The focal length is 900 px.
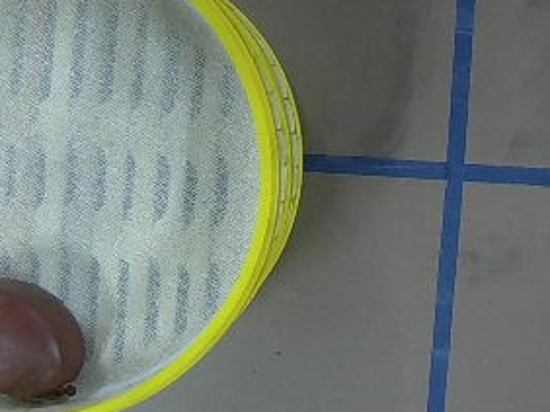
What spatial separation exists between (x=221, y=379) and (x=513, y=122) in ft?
0.719

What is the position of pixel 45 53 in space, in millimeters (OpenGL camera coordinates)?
(-103, 69, -420)

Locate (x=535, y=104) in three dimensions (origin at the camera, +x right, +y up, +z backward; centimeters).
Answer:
(14.3, 5.6, -48.3)

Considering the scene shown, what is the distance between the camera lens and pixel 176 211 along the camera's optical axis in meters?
0.421

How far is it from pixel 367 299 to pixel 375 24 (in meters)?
0.153

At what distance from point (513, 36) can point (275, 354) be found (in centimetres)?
22.1

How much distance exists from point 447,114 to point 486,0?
0.065m

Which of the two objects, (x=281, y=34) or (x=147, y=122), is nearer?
(x=147, y=122)

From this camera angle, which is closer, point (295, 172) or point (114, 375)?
point (114, 375)

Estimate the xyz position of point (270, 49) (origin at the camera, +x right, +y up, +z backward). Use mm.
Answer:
(-2, 84, -485)

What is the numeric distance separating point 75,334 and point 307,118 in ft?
0.550

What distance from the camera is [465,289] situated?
19.65 inches

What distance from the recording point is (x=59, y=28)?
1.370ft

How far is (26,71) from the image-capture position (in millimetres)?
422

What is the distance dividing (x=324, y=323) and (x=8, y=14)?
23.0 centimetres

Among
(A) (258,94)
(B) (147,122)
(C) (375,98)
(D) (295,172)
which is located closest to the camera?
(A) (258,94)

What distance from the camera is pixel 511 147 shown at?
48.7 cm

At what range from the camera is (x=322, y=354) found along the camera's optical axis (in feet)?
1.679

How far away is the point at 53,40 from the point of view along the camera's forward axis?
1.374 ft

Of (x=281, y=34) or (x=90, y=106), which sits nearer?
(x=90, y=106)

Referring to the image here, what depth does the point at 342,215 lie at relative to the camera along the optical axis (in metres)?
0.501

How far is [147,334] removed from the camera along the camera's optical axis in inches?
16.93

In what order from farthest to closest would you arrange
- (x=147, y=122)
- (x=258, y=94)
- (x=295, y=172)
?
(x=295, y=172) → (x=147, y=122) → (x=258, y=94)
